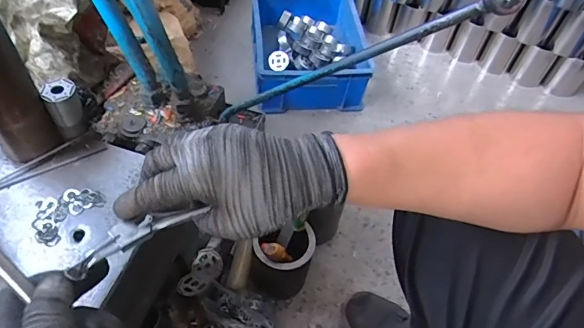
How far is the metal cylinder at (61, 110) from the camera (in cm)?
52.1
